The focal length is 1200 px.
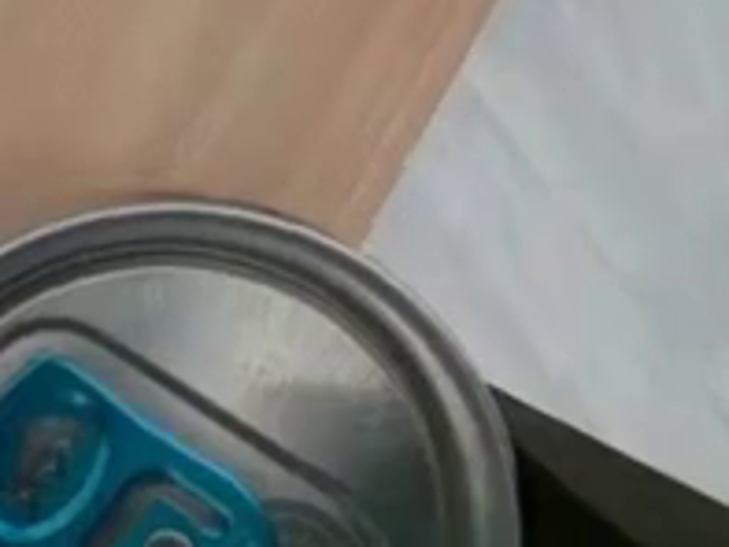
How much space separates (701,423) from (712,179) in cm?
5.3

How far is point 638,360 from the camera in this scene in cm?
28.3

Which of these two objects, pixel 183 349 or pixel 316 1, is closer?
pixel 183 349

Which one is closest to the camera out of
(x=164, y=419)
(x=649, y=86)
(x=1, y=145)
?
(x=164, y=419)

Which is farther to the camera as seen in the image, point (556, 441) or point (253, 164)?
point (253, 164)

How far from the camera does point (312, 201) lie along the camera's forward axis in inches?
8.61

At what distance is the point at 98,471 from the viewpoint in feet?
0.281

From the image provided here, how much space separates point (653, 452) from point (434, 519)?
20.4 centimetres

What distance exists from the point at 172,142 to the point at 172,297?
0.427 feet

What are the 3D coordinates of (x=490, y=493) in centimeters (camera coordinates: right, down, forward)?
(0.8, 1.6, 9.1)

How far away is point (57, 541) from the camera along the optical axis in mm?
85

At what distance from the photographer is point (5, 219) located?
209 mm

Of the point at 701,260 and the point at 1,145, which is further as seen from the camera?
the point at 701,260

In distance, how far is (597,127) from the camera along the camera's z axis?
0.277 metres

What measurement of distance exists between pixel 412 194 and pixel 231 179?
0.063 m

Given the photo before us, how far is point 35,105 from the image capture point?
0.686 feet

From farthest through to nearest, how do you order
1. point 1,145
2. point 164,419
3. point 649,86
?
point 649,86 → point 1,145 → point 164,419

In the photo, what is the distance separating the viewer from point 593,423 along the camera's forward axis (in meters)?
0.282

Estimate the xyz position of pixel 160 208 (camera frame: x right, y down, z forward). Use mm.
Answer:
(-15, -5, 87)

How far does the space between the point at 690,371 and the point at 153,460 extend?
0.216m

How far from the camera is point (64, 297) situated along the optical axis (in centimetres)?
8.6

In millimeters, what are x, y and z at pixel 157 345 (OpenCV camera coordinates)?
(-15, 5, 88)
